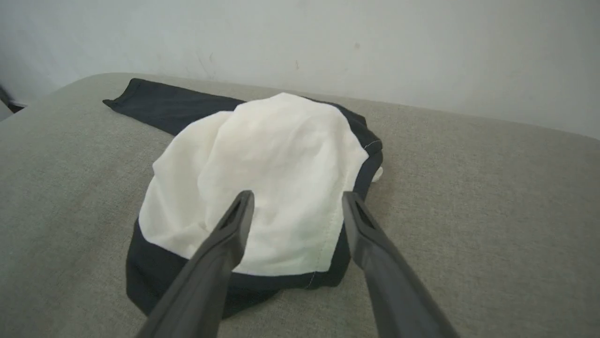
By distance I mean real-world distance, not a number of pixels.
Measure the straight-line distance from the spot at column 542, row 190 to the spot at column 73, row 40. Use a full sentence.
Going straight from the spot at column 542, row 190 to the spot at column 73, row 40 covers 1.147 meters.
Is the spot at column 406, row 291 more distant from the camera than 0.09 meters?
no
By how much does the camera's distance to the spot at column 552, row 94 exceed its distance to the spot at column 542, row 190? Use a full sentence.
Depth-wise, the spot at column 552, row 94 exceeds the spot at column 542, row 190 by 0.142 meters.
